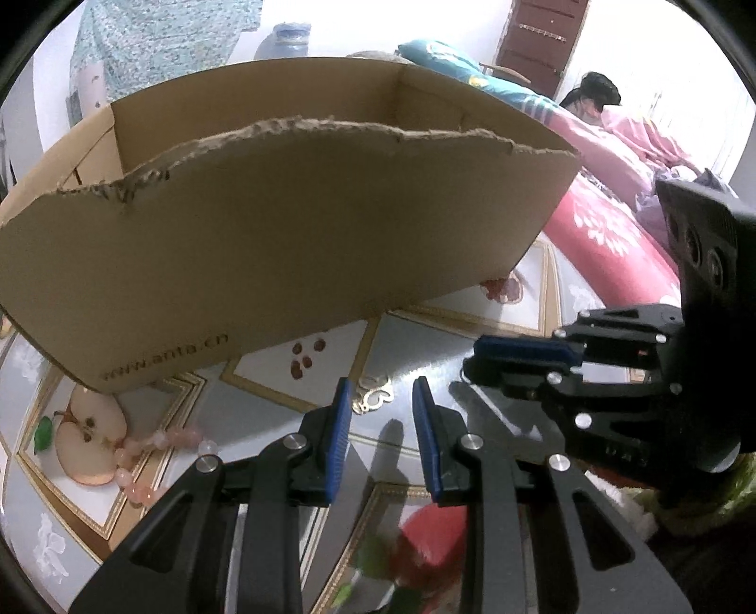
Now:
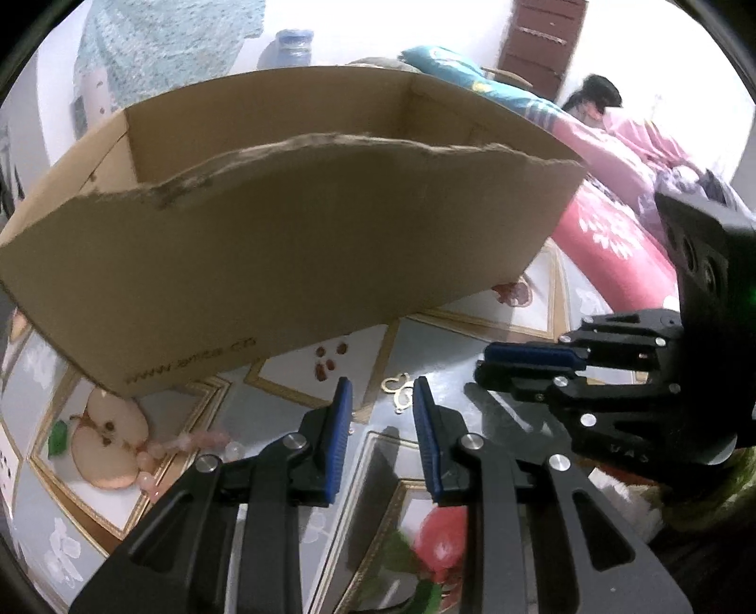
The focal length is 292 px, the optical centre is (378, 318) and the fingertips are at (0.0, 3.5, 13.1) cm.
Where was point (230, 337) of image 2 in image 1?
[204, 333]
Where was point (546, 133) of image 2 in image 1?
[542, 126]
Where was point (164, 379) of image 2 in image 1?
[142, 376]
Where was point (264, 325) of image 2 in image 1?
[239, 320]
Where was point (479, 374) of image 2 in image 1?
[468, 370]
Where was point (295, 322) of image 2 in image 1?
[271, 318]
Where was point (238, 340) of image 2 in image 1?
[211, 336]
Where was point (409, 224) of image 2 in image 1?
[385, 215]
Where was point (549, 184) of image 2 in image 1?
[540, 174]
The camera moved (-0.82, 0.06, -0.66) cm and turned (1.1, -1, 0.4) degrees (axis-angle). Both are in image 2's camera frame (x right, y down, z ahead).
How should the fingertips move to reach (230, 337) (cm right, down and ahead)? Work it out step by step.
Match in image 1: (204, 333)
Lens distortion: too large to triangulate
Estimated depth ≈ 11.8 cm
Right of the camera ≈ -6.6 cm
Down from the camera ≈ 0.8 cm
Offset = (right, down, depth) − fingertips = (-6.6, 0.8, 11.8) − (0.0, 3.5, 13.1) = (-6.6, -2.7, -1.3) cm
Would the fingertips close on that exact spot? no
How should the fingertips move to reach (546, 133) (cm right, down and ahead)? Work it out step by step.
Match in image 1: (542, 126)
Lens distortion: too large to triangulate
Estimated depth ≈ 14.7 cm
Right of the camera ≈ 11.7 cm
Down from the camera ≈ -12.9 cm
Offset = (right, down, depth) − fingertips = (11.7, -12.9, 14.7) − (0.0, 3.5, 13.1) = (11.7, -16.4, 1.6) cm
Would the fingertips close on that exact spot? no
